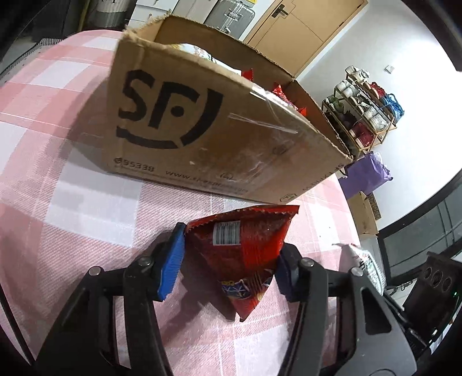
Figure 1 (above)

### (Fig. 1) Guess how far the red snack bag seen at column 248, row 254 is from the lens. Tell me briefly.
About 9.3 cm from the camera.

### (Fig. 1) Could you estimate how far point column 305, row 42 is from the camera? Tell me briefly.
About 168.0 cm.

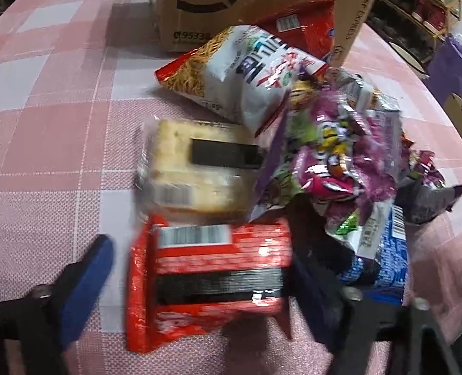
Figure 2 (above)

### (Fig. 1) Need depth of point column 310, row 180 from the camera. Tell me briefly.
Depth: 16.0 cm.

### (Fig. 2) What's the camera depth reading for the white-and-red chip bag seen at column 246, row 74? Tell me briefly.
Approximately 14.7 cm.

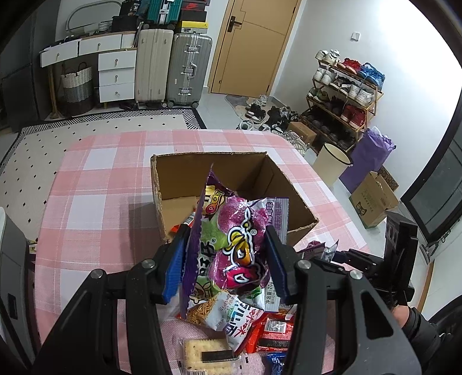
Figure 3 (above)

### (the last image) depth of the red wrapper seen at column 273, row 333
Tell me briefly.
19.2 cm, roughly.

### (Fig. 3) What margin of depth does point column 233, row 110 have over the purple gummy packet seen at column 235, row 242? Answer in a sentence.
My estimate is 183.8 cm.

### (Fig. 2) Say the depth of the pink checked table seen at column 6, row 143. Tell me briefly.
About 13.4 cm.

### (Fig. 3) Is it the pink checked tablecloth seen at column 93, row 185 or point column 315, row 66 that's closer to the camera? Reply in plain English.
The pink checked tablecloth seen at column 93, row 185, by the look of it.

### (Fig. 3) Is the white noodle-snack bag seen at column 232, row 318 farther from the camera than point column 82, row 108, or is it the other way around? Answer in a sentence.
It's point column 82, row 108.

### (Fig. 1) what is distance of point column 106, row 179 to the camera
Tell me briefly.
Looks like 12.7 cm.

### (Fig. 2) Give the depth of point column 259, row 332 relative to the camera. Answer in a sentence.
Point column 259, row 332 sits about 11.9 cm away.

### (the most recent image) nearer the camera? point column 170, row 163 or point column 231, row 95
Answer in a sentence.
It's point column 170, row 163.

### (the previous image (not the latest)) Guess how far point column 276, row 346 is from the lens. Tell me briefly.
Roughly 11.6 cm from the viewpoint.

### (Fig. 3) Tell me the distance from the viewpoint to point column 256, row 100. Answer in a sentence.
I'd say 203.3 cm.

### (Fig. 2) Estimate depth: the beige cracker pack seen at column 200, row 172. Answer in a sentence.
That's 14.0 cm.

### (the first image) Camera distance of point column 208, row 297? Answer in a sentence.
It's 12.1 cm away.

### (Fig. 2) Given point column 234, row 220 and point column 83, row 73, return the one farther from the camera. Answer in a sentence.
My answer is point column 83, row 73.

